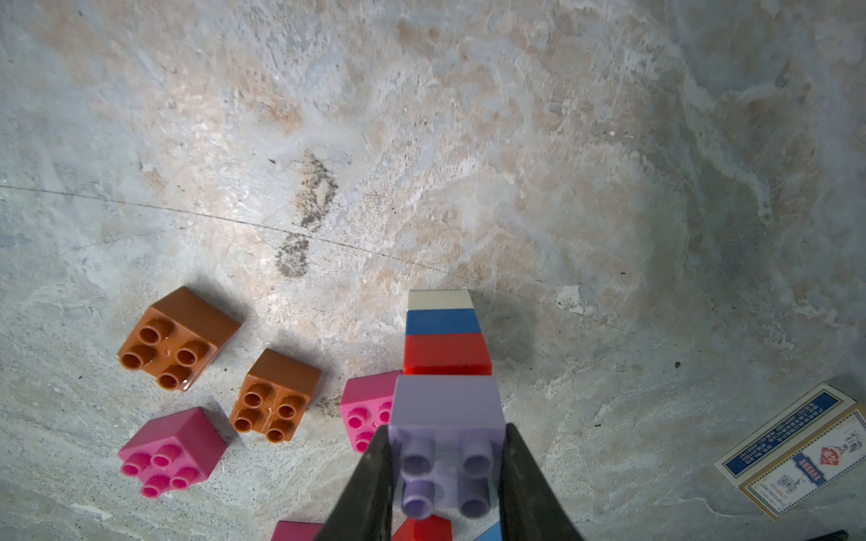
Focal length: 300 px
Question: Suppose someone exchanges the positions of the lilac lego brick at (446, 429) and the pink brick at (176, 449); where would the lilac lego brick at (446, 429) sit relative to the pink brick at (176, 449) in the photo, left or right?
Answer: Left.

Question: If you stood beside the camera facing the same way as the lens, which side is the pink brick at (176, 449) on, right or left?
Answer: Left.

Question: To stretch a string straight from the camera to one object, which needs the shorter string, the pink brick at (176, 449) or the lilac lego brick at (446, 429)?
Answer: The lilac lego brick.

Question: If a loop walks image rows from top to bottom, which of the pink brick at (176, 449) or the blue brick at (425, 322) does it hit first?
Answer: The blue brick.

